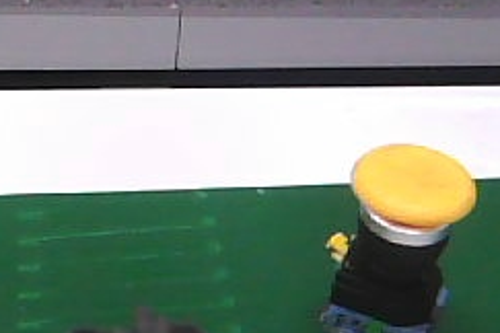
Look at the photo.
- Does the width of the yellow button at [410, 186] exceed 6 cm? Reply YES or NO.
- NO.
- If the camera stays put, does the yellow button need to go right or left to end up horizontally centred?
- Left.
